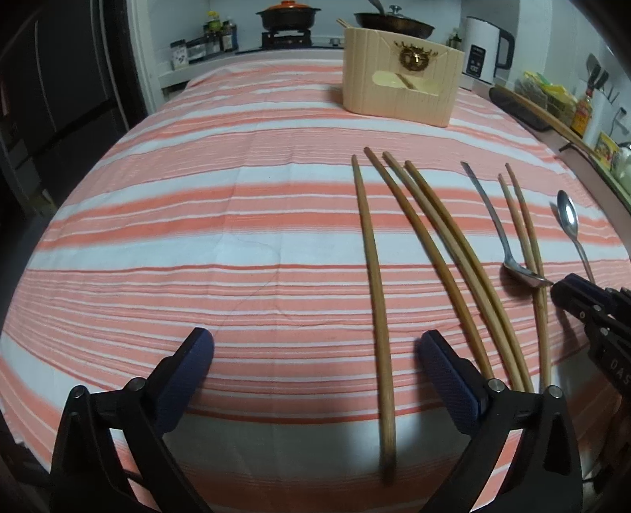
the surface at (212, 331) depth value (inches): 4
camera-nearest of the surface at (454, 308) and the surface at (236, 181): surface at (454, 308)
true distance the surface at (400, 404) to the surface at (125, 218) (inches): 9
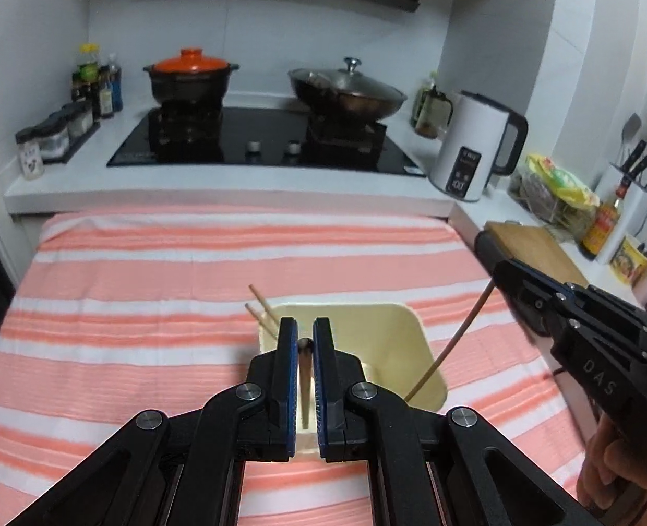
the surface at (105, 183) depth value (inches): 20
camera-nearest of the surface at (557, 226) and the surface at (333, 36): surface at (557, 226)
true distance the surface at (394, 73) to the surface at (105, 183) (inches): 40
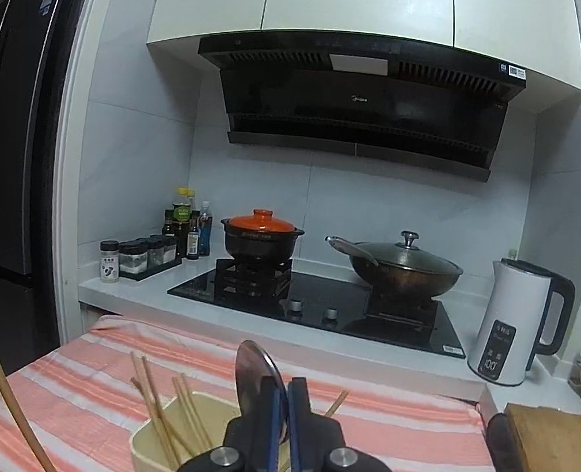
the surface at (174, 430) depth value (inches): 13
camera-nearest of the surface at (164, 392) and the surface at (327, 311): surface at (164, 392)
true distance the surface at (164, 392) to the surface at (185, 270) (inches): 24
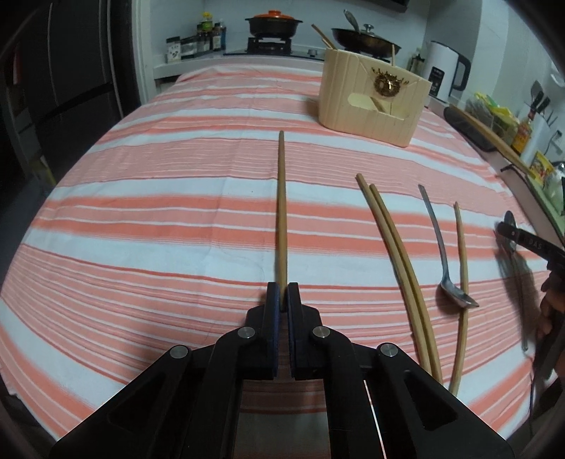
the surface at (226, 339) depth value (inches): 3
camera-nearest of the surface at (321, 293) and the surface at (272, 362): surface at (272, 362)
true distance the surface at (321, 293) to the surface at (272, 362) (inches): 3
